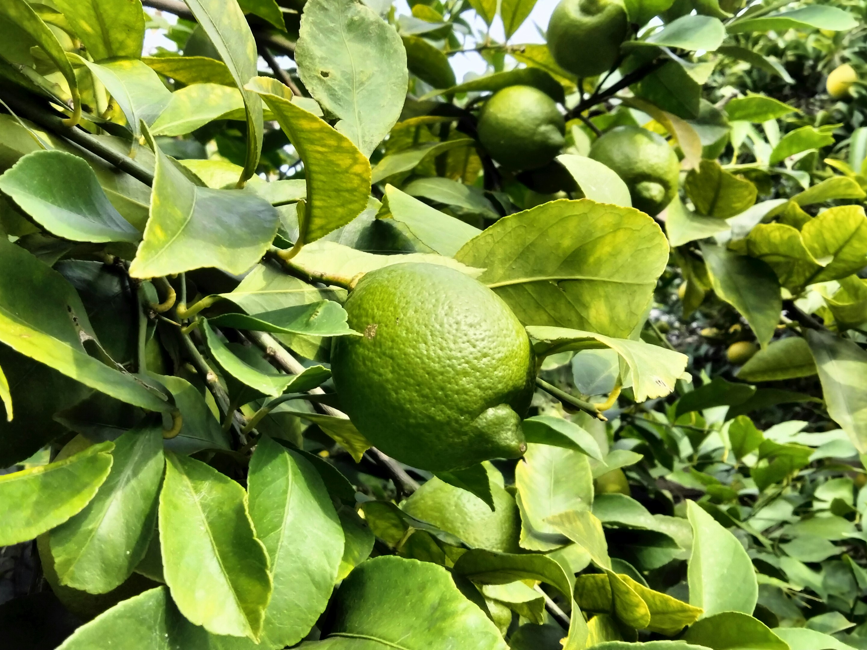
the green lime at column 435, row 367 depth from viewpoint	10.3 inches.
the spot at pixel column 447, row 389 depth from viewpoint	10.3 inches.
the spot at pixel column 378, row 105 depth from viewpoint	12.8 inches.
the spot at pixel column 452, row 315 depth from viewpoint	10.3 inches.
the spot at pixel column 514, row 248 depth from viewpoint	11.9 inches.
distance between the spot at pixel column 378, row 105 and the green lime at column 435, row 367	4.7 inches.
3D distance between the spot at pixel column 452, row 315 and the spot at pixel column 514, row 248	2.1 inches.
